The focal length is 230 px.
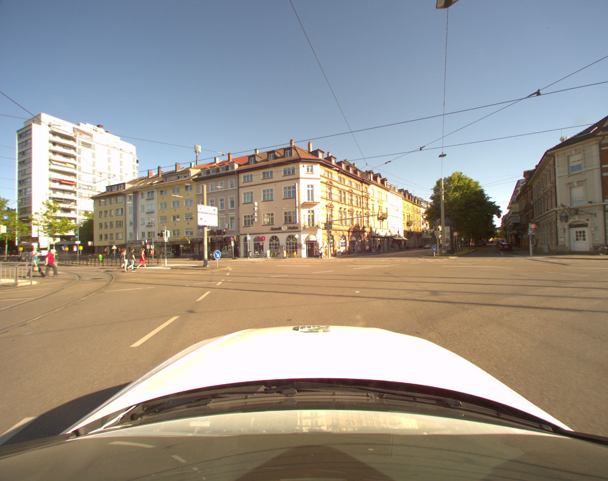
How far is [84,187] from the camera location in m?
73.4

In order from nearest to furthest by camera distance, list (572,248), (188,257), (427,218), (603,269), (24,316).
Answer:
(24,316), (603,269), (572,248), (427,218), (188,257)

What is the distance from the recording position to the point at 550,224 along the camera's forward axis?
93.7ft

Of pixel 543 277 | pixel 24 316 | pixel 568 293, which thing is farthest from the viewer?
pixel 543 277

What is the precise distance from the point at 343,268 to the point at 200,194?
3639 cm

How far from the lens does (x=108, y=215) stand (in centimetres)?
5273

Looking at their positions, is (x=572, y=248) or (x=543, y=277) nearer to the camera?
(x=543, y=277)

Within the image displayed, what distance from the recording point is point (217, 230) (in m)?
39.4

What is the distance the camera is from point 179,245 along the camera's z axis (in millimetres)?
43352

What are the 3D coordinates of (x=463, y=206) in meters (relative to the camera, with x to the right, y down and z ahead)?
(23.09, -4.77, 33.93)

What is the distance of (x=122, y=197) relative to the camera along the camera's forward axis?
166ft

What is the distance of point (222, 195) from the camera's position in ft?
130

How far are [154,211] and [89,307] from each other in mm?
48541

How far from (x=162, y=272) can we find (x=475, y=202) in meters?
40.8

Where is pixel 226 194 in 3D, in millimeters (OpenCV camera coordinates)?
(-14105, -7608, 39392)

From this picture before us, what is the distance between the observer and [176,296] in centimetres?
712

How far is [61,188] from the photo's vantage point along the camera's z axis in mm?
67816

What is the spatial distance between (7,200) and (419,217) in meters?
124

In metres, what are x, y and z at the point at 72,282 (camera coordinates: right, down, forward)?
(-12.03, 2.17, 11.61)

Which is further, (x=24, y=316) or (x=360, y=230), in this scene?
(x=360, y=230)

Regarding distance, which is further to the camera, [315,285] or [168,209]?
[168,209]

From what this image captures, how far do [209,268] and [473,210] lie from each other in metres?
37.5

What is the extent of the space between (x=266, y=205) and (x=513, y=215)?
245 feet
